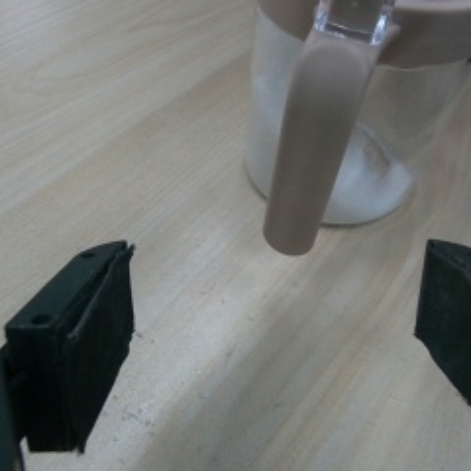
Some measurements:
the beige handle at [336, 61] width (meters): 0.017
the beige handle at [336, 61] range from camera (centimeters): 10.0
